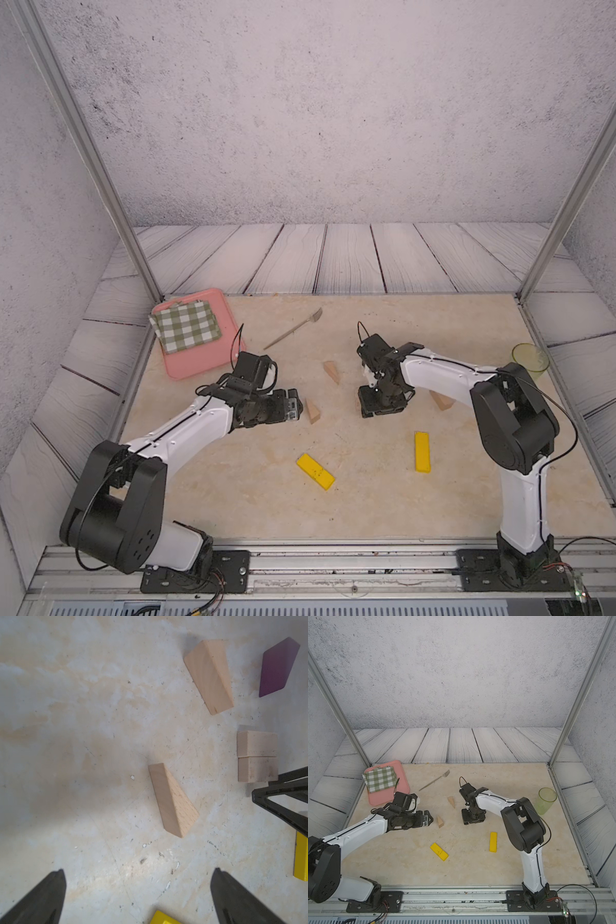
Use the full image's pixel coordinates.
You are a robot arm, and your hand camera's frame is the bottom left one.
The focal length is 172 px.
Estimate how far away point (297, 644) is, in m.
0.202
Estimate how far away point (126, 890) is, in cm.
16.1
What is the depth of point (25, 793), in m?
0.127
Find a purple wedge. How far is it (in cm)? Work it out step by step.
Location: (278, 668)
Endpoints: (262, 662), (289, 673)
Size in the image = √((289 − 262)² + (673 − 662)²) = 29 px
Real size ≈ 3.7 cm
Distance = focal length × real size / size in the image = 172 × 3.7 / 29 = 21.9 cm
